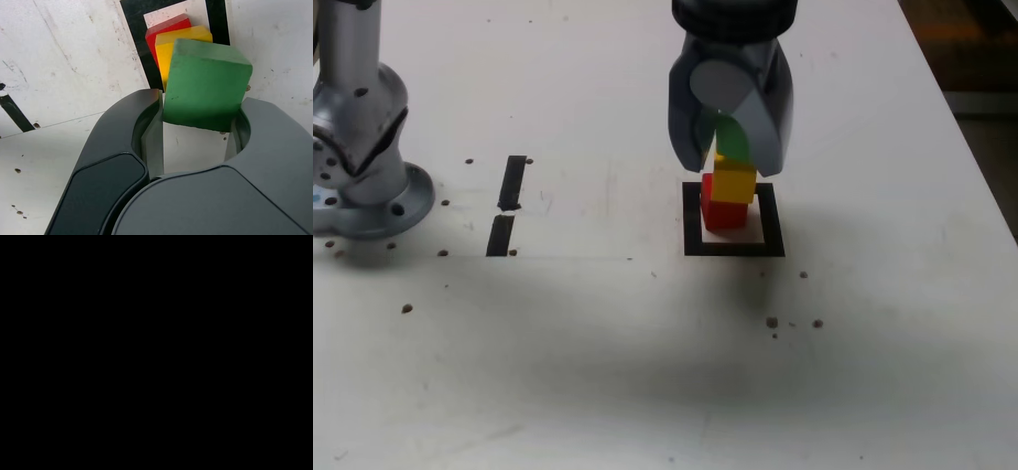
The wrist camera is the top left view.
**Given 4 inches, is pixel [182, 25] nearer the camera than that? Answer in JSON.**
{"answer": false}

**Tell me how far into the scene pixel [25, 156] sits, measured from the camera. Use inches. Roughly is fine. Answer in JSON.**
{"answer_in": 12}

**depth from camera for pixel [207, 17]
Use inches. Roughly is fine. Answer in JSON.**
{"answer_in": 8}

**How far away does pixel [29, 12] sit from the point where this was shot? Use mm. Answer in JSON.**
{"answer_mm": 205}

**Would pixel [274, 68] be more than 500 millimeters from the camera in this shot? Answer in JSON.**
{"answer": false}

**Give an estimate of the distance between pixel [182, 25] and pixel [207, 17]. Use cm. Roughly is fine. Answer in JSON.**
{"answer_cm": 5}

